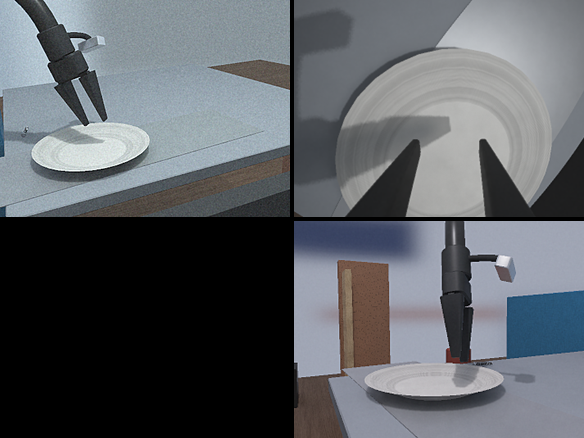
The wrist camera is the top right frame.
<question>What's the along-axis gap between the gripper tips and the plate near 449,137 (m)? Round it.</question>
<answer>0.05 metres</answer>
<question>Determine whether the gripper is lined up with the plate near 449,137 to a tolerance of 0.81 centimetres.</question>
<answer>no</answer>
